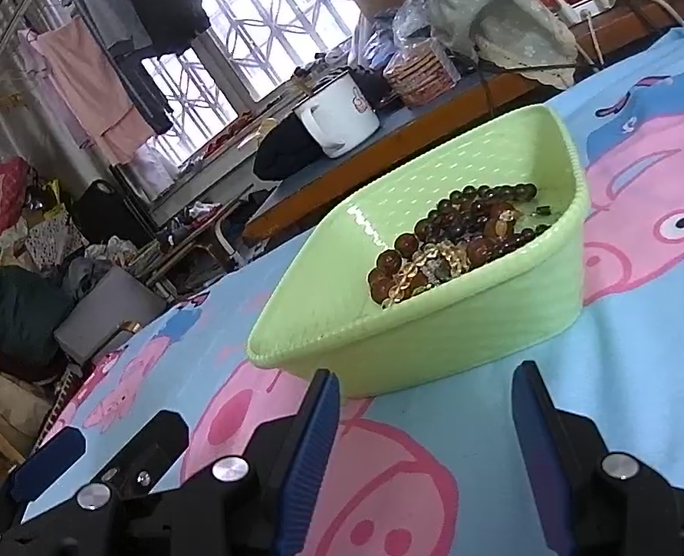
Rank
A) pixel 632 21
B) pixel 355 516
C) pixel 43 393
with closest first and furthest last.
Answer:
pixel 355 516
pixel 632 21
pixel 43 393

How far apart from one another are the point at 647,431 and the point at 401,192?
0.230m

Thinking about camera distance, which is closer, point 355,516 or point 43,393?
point 355,516

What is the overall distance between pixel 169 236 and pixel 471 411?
1.996 m

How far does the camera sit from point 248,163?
2.135 m

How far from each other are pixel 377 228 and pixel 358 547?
217 mm

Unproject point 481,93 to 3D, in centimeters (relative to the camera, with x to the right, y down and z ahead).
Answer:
(14.8, -20.3, 46.8)

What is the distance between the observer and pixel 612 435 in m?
0.122

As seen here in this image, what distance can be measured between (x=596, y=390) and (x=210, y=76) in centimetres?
238.3

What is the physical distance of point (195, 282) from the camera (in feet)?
6.817

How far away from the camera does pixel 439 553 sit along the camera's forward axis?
132 mm

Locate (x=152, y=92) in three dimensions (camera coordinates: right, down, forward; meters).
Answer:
(-0.767, -0.700, 1.630)

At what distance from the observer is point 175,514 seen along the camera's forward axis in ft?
0.226

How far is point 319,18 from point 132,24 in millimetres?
873

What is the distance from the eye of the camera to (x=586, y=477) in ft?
0.231

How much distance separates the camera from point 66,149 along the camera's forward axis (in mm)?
2206

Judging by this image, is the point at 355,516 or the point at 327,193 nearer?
the point at 355,516

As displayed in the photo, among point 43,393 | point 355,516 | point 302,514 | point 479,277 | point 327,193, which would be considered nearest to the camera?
point 302,514

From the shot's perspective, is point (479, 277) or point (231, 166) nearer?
point (479, 277)

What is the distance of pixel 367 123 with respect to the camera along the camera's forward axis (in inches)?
22.58

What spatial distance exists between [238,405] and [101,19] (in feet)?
5.477

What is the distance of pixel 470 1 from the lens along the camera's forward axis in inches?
16.77

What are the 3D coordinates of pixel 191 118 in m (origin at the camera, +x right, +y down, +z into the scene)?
(-0.824, -0.822, 2.306)
